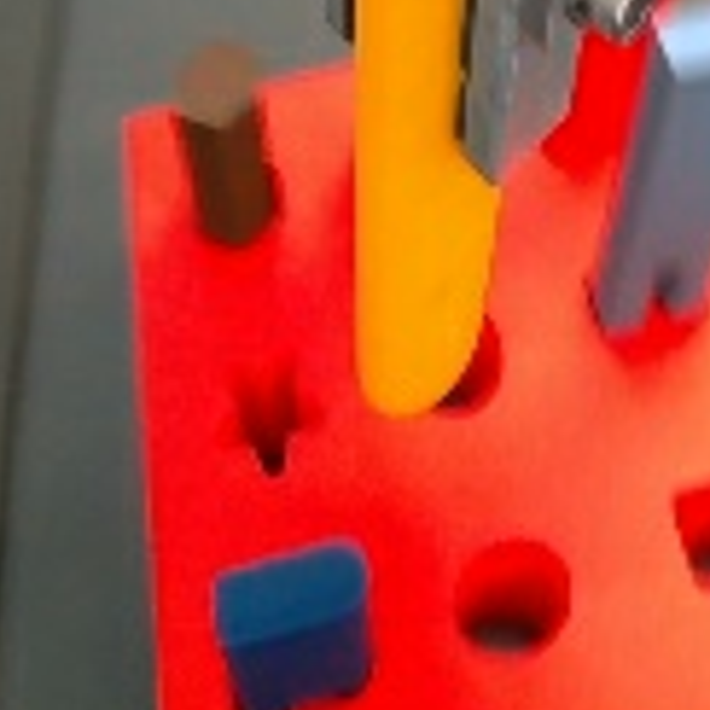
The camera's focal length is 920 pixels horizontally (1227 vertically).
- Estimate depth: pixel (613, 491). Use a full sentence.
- From the viewpoint of this photo, pixel (613, 491) is 30.0 cm away.
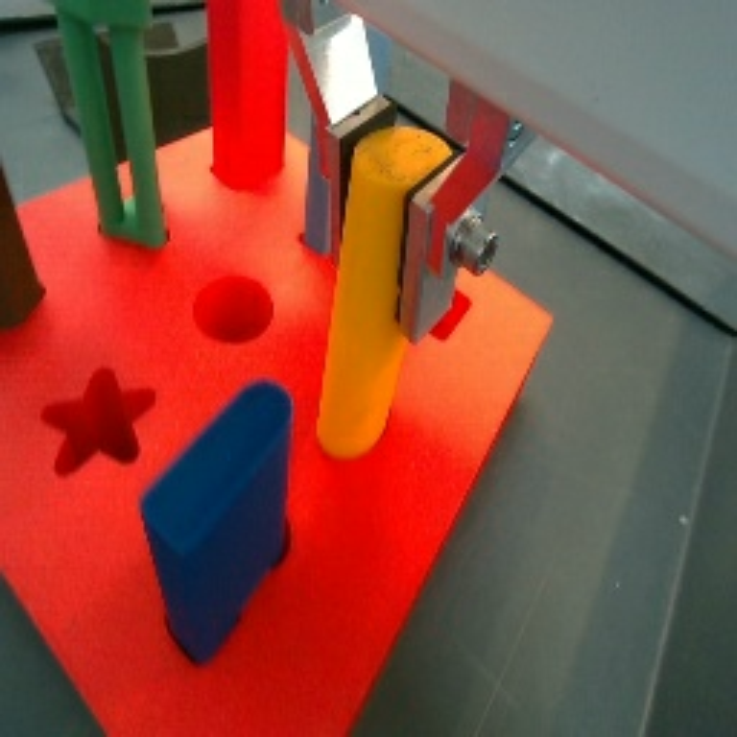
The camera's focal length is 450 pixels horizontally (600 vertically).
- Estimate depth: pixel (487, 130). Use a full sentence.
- From the viewpoint of this photo, pixel (487, 130) is 9.2 cm away.
